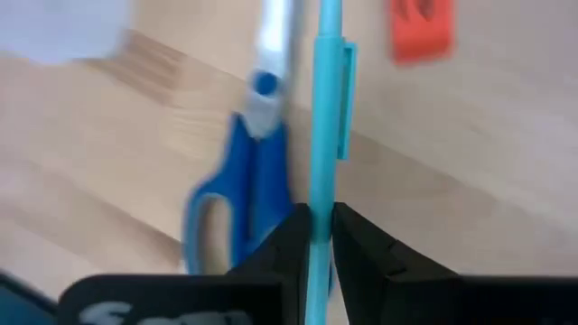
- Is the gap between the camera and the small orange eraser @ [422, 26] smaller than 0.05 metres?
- no
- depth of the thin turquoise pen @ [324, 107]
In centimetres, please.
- 8.9 centimetres
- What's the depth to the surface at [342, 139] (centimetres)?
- 10.0 centimetres
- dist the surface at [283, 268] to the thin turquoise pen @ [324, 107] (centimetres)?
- 5.0 centimetres
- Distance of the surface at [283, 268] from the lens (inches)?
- 2.4 inches
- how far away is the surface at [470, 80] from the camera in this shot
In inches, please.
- 4.4 inches
